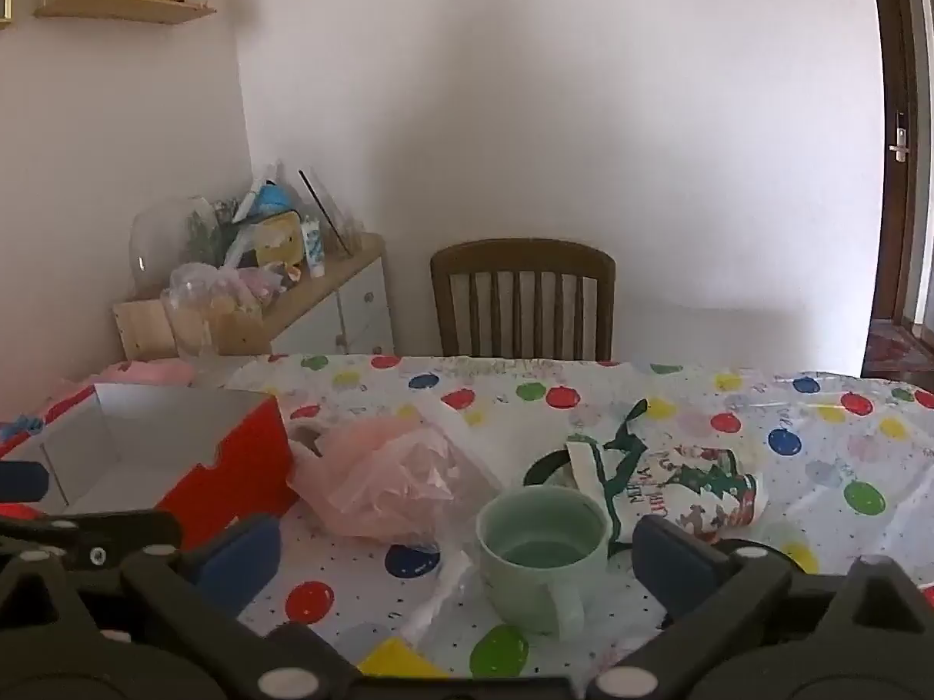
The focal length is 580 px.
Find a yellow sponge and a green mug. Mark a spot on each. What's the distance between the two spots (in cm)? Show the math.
Yellow sponge: pixel (393, 657), depth ~ 33.4 cm
Green mug: pixel (542, 539), depth ~ 39.0 cm
Gap in the image plane ~ 11.9 cm
Depth gap = 39.0 - 33.4 = 5.6 cm
Distance = sqrt(gap in the image plane**2 + depth gap**2) = sqrt(11.9**2 + 5.6**2) = 13.2 cm
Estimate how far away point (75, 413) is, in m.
0.530
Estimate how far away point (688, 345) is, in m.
1.349
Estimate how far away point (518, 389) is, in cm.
68.0
